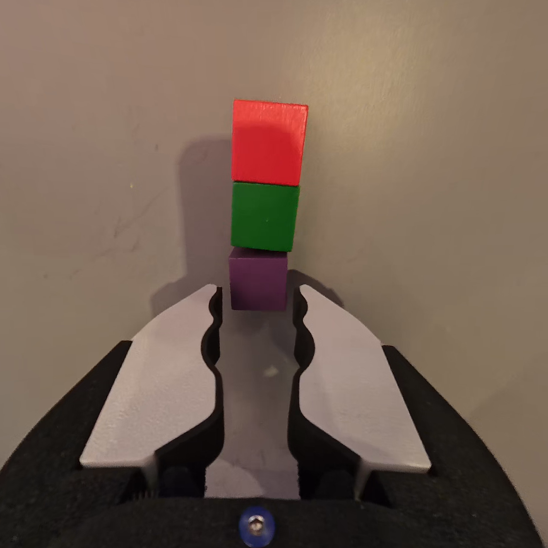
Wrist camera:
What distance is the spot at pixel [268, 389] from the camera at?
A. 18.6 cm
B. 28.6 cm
A
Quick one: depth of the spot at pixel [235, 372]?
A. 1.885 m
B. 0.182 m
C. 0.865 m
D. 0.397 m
B
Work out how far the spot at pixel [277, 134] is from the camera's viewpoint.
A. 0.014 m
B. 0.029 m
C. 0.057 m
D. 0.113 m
D
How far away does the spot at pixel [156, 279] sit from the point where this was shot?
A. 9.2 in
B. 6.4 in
B
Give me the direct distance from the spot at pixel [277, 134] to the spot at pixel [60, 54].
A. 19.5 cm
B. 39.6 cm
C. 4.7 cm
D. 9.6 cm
D
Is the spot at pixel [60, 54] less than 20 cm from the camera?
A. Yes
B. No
A
